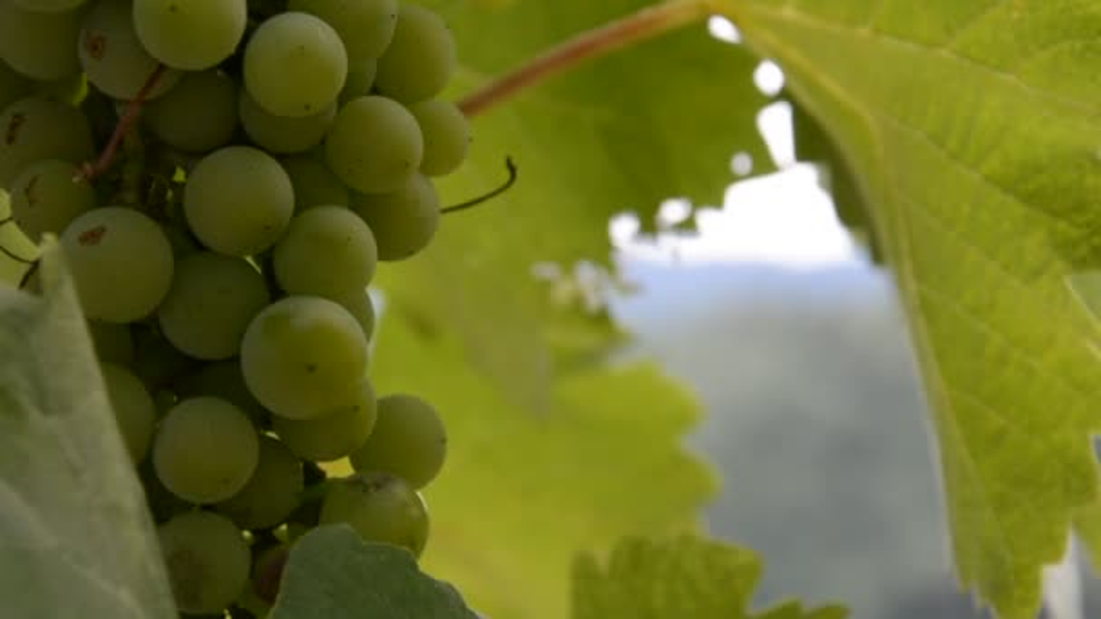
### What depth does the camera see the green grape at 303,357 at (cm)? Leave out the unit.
27.7

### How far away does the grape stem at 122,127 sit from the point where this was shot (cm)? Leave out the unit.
29.1

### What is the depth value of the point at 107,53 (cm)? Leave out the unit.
29.0

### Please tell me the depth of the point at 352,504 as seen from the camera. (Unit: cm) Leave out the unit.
28.8

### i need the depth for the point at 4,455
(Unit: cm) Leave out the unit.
26.6

